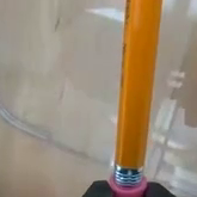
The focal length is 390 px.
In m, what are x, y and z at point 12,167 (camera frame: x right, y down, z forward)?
(-0.045, 0.037, 0.202)

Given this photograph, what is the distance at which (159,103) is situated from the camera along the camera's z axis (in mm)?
164

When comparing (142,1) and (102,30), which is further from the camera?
(102,30)

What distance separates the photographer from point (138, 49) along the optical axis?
0.284 ft

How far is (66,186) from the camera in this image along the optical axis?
192 mm

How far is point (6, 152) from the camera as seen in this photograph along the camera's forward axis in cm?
20.1

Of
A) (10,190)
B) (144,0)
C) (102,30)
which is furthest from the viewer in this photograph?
(10,190)

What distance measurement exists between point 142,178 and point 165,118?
0.225 ft

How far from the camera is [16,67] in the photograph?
0.187 meters

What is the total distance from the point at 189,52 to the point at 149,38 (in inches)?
2.90

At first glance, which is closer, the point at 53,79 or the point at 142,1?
the point at 142,1

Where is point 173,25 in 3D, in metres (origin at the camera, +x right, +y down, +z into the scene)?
(0.029, -0.028, 0.155)

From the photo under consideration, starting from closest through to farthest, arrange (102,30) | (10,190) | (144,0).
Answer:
1. (144,0)
2. (102,30)
3. (10,190)

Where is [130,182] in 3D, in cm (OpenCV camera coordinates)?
(0.8, 2.1, 9.7)

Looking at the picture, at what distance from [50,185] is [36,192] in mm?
10

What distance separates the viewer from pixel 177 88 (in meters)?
0.160

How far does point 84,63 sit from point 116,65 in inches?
0.59

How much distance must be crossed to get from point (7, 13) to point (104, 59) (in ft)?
0.167

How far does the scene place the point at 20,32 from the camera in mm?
181

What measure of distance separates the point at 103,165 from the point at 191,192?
0.042 m

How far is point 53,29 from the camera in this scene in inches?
6.89

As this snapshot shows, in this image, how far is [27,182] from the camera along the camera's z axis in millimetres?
200
